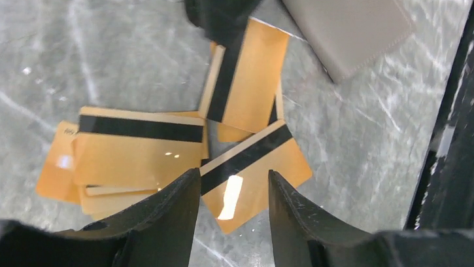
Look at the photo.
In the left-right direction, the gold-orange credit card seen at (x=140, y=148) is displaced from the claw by 6.8 centimeters to the left.
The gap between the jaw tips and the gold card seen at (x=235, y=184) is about 6.8 centimeters.
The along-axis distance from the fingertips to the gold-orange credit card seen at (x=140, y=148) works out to 4.2 centimeters.
